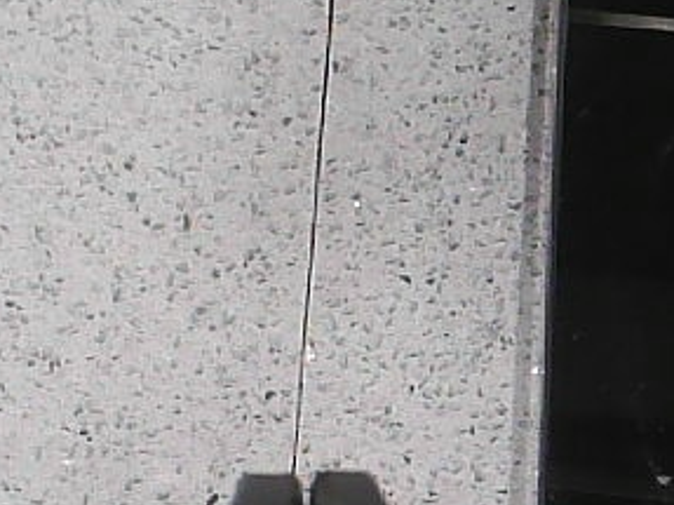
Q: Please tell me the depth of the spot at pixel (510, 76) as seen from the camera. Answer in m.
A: Estimated at 0.300 m.
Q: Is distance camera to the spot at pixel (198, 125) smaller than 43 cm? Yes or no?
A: yes
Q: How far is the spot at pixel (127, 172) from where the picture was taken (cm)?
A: That's 28.6 cm.
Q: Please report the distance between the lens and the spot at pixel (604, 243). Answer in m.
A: Somewhere near 0.291 m.
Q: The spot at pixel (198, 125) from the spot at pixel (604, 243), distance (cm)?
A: Around 10.5 cm.
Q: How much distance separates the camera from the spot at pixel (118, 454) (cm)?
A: The depth is 27.0 cm.
